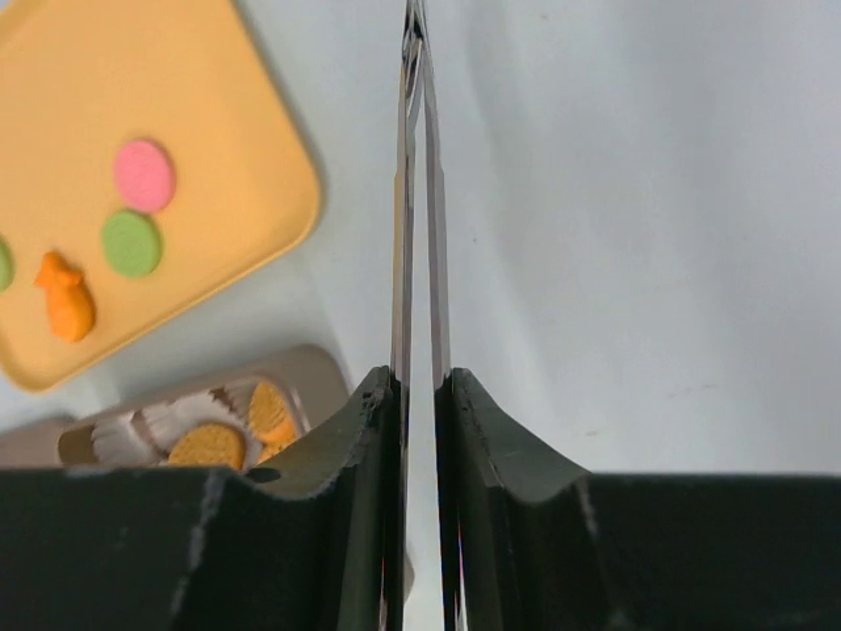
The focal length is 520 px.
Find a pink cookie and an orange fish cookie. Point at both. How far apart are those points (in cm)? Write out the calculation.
Pink cookie: pixel (145, 174), depth ≈ 32.1 cm
Orange fish cookie: pixel (71, 312), depth ≈ 34.8 cm
Difference in the image plane ≈ 10.9 cm
Depth difference = 34.8 - 32.1 = 2.7 cm
Straight-line distance = sqrt(difference in the image plane^2 + depth difference^2) = sqrt(10.9^2 + 2.7^2) = 11.2 cm
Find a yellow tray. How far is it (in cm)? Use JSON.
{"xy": [97, 72], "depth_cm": 32.2}
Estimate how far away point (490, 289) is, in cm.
28.5
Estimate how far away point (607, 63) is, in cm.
24.6
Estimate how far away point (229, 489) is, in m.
0.034
